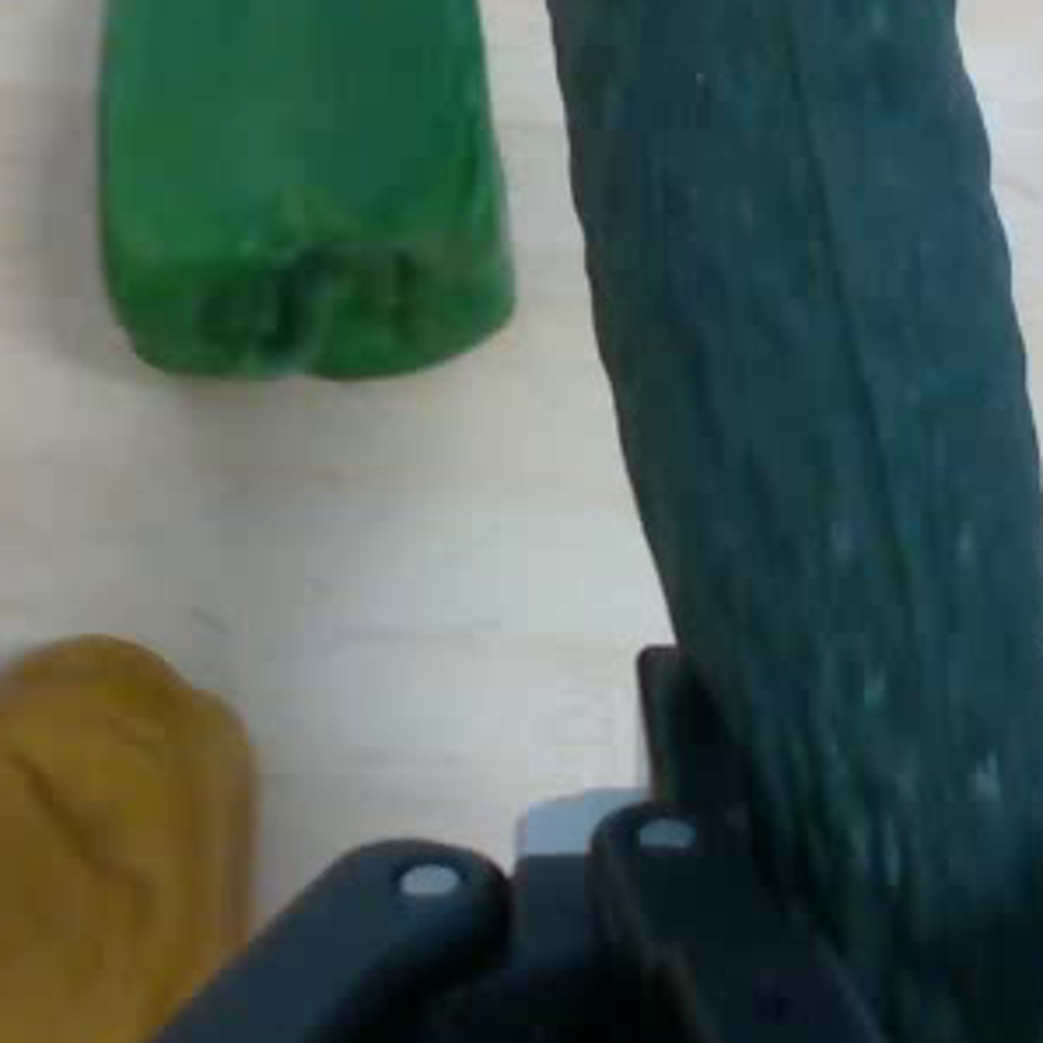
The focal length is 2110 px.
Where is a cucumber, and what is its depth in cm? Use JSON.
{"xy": [813, 348], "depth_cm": 16.5}
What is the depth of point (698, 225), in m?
0.169
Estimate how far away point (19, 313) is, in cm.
36.3
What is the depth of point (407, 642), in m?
0.356
